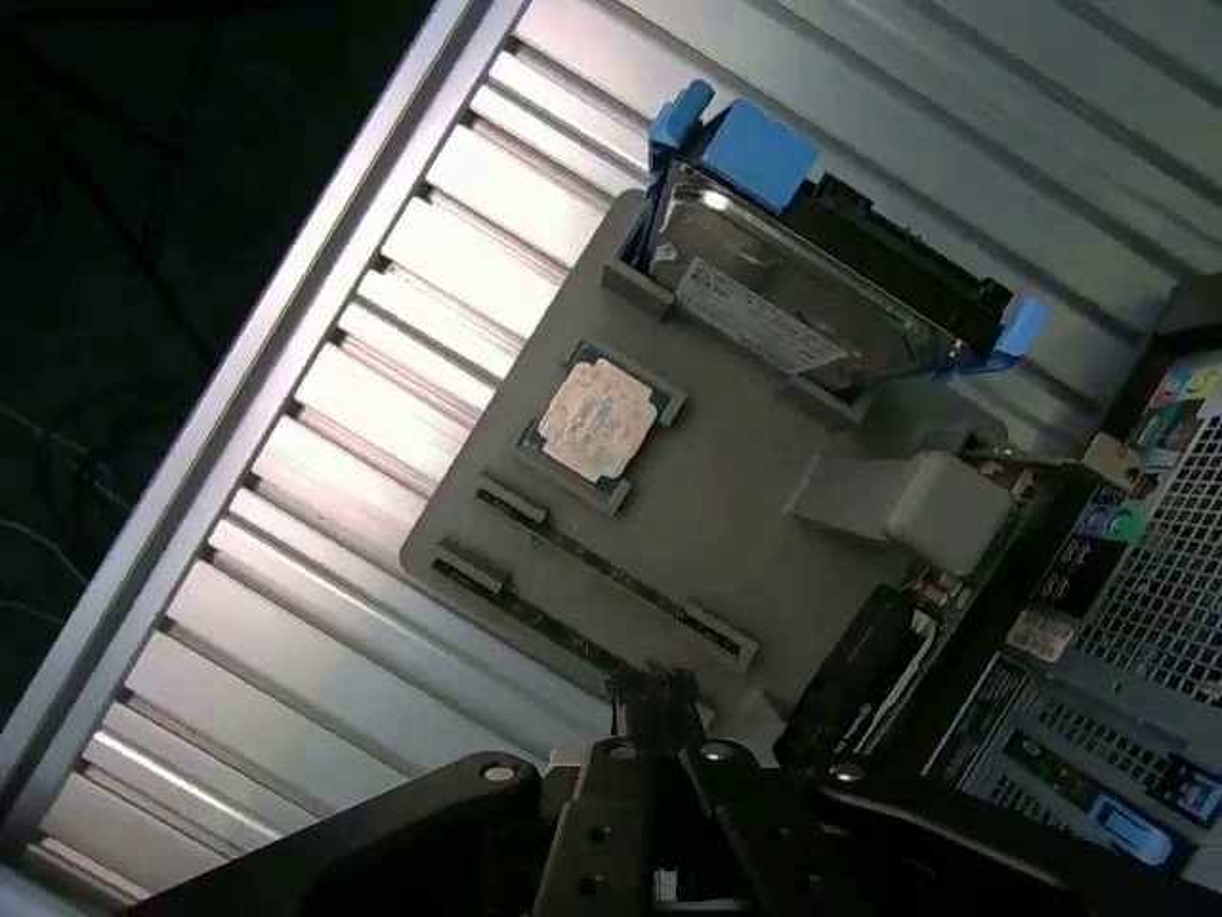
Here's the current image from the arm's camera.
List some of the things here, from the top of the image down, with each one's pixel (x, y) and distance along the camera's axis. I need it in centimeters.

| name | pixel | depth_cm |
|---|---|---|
| hard drive | [825, 291] | 21.3 |
| computer processor chip | [600, 417] | 33.4 |
| gray plastic tray | [703, 522] | 34.9 |
| green RAM stick | [503, 598] | 33.8 |
| green RAM stick | [678, 612] | 33.6 |

